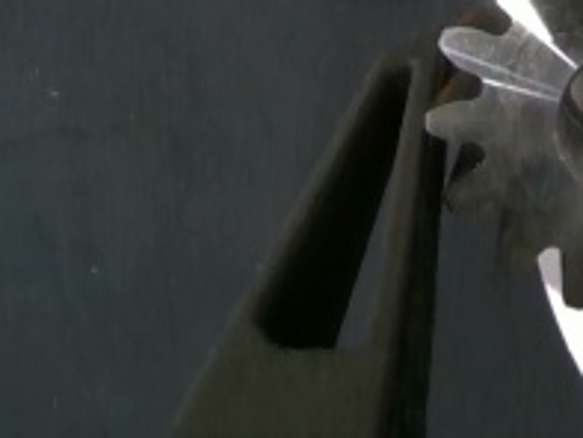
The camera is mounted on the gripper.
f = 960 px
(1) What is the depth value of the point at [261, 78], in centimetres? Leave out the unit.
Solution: 16.4
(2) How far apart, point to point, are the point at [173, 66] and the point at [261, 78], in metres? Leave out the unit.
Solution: 0.016
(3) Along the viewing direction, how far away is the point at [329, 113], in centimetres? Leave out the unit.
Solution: 16.0
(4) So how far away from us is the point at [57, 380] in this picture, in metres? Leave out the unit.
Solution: 0.196
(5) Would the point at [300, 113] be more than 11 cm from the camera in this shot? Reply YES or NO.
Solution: YES
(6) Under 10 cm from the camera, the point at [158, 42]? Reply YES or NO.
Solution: NO
